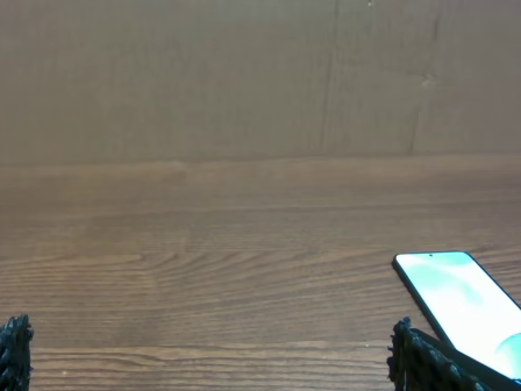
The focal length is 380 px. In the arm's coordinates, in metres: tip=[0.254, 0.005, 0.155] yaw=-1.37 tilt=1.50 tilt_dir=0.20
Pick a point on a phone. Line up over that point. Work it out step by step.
Phone: pixel (476, 315)
Going straight down, the gripper lands: below the picture
Offset right in the picture ≈ 0.211 m
Offset up in the picture ≈ 0.154 m
Picture right, in the arm's axes = (cos(yaw), sin(yaw)) = (cos(-1.37), sin(-1.37)) = (0.199, -0.980)
Picture up, in the arm's axes = (-sin(yaw), cos(yaw)) = (0.980, 0.199)
Move = offset right · picture right + offset up · picture up = 0.211 · (0.199, -0.980) + 0.154 · (0.980, 0.199) = (0.193, -0.176) m
Target = tip + move = (0.254, 0.005) + (0.193, -0.176) = (0.447, -0.171) m
Distance to move = √(0.193² + (-0.176)²) = 0.261 m
Lined up to begin with (within 0.02 m)? 0.261 ≥ 0.02, so no
